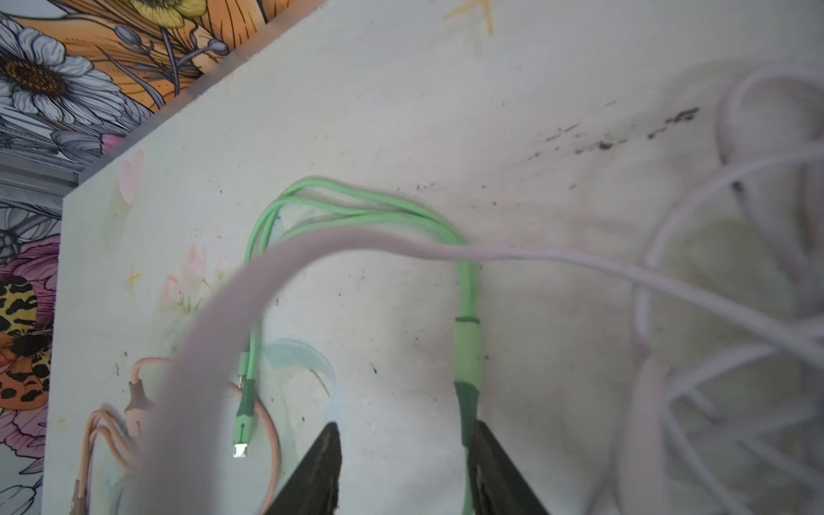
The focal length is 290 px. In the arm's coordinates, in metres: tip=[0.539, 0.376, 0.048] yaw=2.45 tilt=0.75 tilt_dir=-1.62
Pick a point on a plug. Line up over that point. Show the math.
Plug: at (133, 421)
Going straight down, the gripper lands at: (435, 409)
Gap right in the picture ≈ -0.197 m
Gap up in the picture ≈ -0.028 m
Picture right, in the arm's axes = (cos(yaw), sin(yaw)) = (cos(2.45), sin(2.45)) = (-0.770, 0.638)
Picture up, in the arm's axes = (-sin(yaw), cos(yaw)) = (-0.638, -0.770)
Move = gap right · picture right + gap up · picture up = -0.197 · (-0.770, 0.638) + (-0.028) · (-0.638, -0.770) = (0.170, -0.104) m
Target = tip + move = (0.539, 0.376) + (0.170, -0.104) = (0.709, 0.272) m
Distance to move = √(0.170² + (-0.104)²) = 0.199 m
Lined up before the move (within 0.02 m)? 0.199 ≥ 0.02, so no
